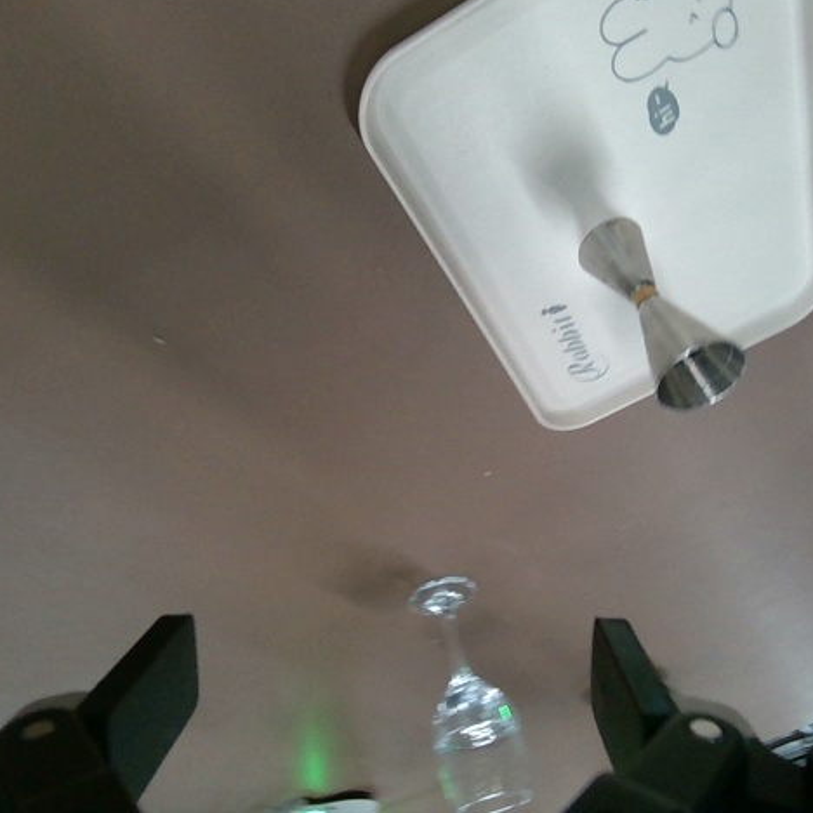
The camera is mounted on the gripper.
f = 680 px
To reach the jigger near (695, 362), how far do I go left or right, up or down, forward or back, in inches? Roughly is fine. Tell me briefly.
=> 5 in right, 3 in up and 6 in forward, gripper frame.
